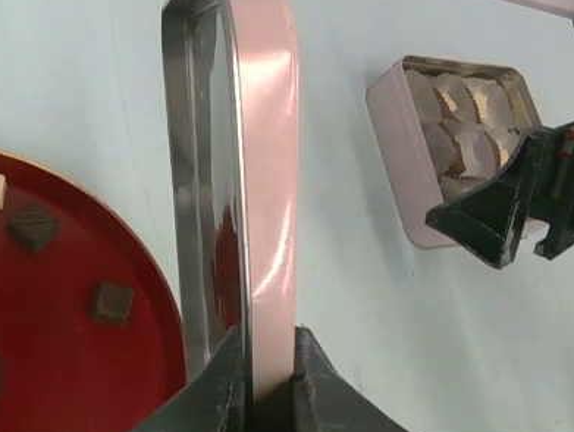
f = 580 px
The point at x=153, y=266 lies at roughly 40.2 cm from the camera.
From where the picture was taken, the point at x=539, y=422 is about 54.9 cm away.
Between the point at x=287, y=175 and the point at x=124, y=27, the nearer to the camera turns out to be the point at x=287, y=175.
